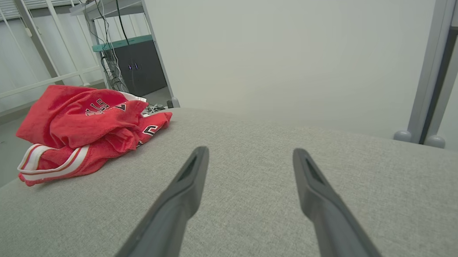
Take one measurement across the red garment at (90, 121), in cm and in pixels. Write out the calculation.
True span ~ 13.5 cm
Endpoints: (83, 87), (100, 167)
Span in pixels = sqrt((100 - 83)**2 + (167 - 87)**2) = 82 px
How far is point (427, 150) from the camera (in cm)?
28.5
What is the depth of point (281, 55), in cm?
63.8
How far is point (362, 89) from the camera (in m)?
0.552
